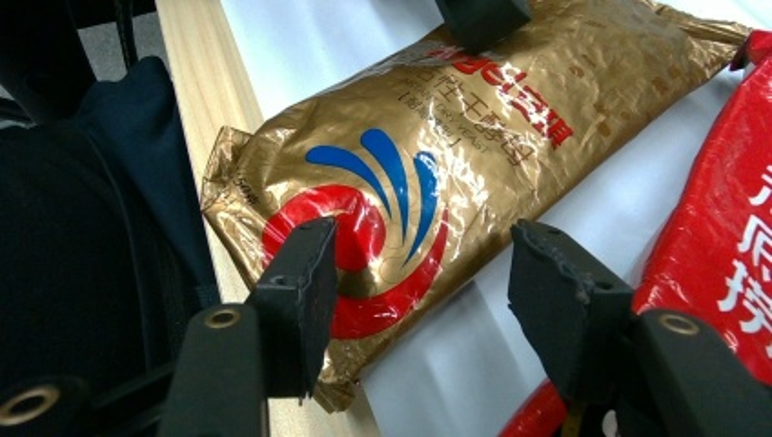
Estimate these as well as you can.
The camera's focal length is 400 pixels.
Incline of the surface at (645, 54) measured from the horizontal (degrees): 12 degrees
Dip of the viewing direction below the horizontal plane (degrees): 62 degrees
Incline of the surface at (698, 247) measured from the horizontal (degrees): 11 degrees
